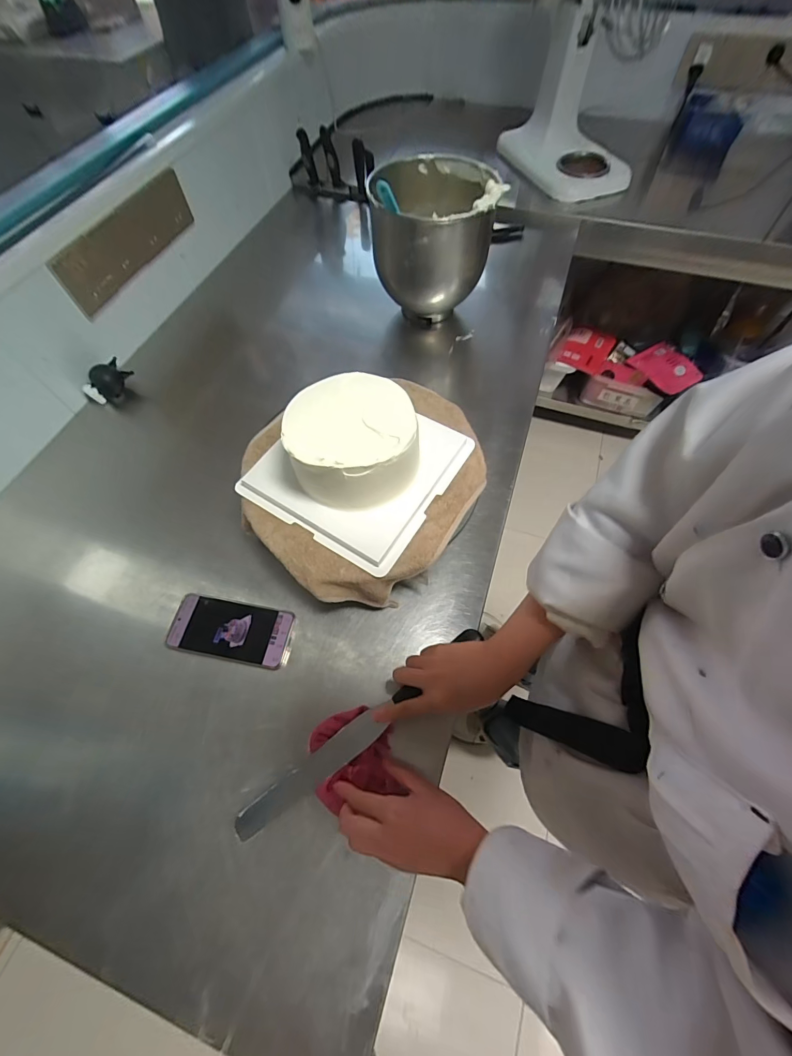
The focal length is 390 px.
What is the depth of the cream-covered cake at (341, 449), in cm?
46.3
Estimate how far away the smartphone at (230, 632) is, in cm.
52.0
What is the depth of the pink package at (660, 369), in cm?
134.0
